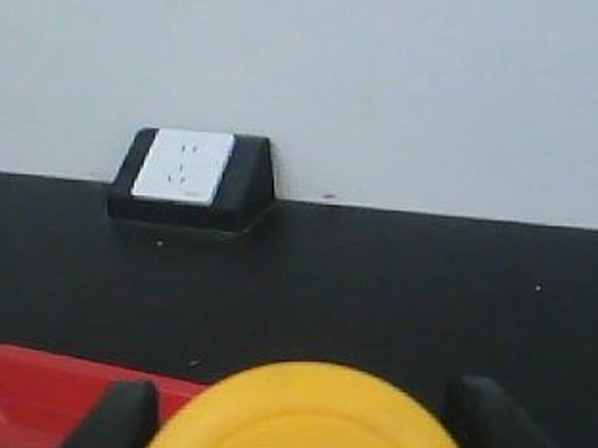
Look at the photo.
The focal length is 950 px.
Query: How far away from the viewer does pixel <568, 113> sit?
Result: 83.9 centimeters.
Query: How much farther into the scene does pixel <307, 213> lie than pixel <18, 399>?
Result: It's 28.6 centimeters farther away.
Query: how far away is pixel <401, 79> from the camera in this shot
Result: Roughly 88.0 centimeters from the viewpoint.
